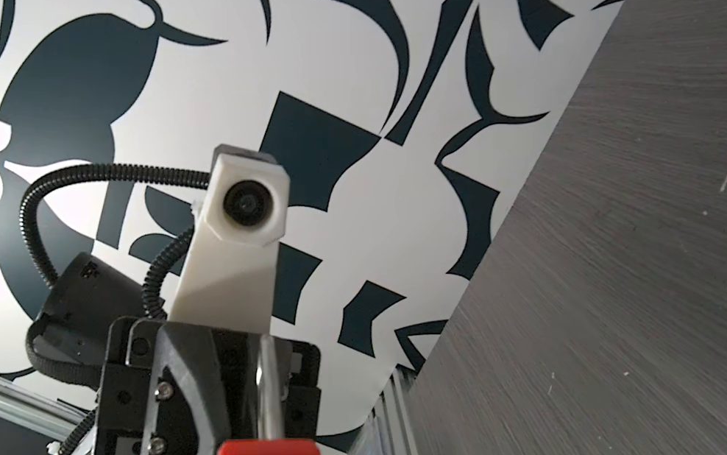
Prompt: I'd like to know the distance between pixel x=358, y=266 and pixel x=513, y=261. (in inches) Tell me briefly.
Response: The distance is about 8.4 inches.

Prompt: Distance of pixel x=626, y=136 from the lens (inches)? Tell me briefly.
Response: The depth is 17.9 inches.

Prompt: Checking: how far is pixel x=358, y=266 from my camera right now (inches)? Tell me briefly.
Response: That's 26.7 inches.

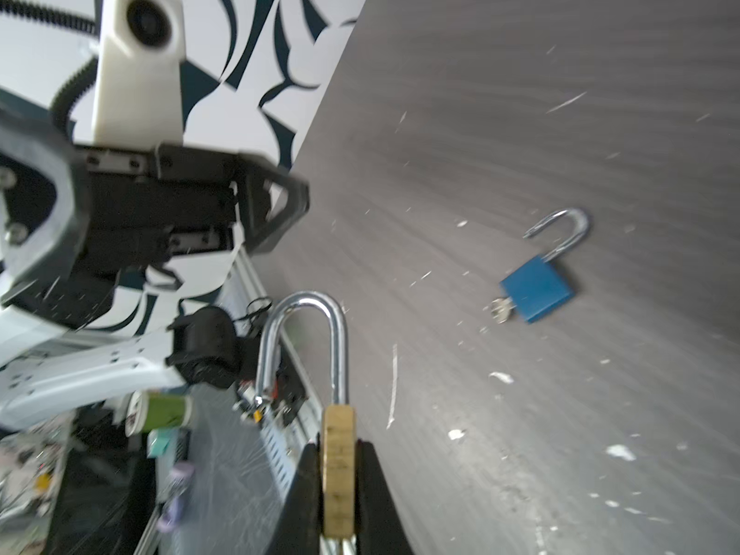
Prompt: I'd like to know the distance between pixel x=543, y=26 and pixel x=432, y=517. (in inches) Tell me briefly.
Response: The distance is about 16.3 inches.

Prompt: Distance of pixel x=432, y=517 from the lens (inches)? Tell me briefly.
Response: The depth is 10.5 inches.

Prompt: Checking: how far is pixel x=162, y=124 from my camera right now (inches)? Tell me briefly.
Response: That's 7.1 inches.

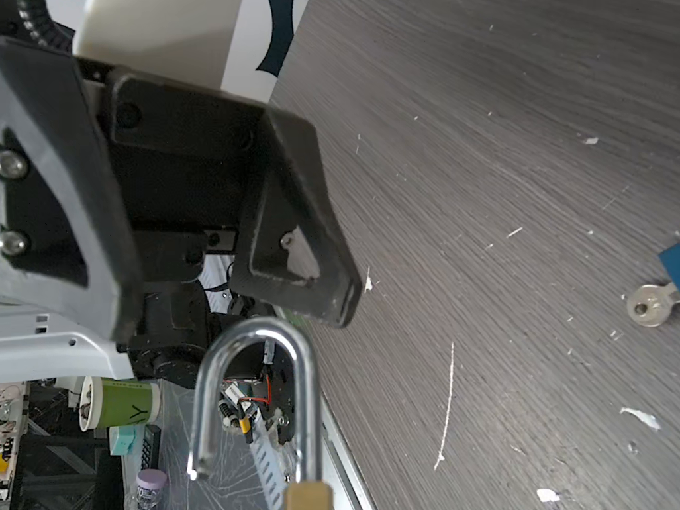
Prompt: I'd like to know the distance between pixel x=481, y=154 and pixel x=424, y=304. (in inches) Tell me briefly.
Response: The distance is about 4.0 inches.

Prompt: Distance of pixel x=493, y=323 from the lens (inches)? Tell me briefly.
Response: The depth is 10.9 inches.

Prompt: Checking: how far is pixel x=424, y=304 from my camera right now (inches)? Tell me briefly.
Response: That's 12.7 inches.

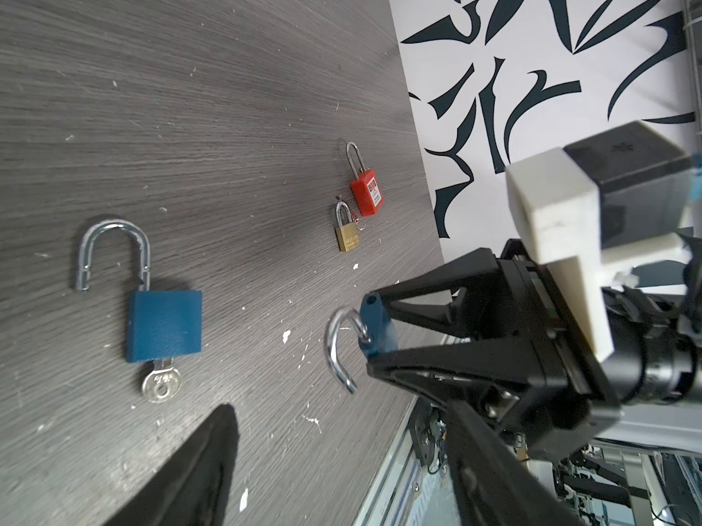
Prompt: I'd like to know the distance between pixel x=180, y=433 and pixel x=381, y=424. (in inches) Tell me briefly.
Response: The distance is about 10.2 inches.

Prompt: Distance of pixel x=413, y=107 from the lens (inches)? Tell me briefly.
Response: The depth is 28.0 inches.

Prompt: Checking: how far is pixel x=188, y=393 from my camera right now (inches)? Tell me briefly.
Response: That's 7.3 inches.

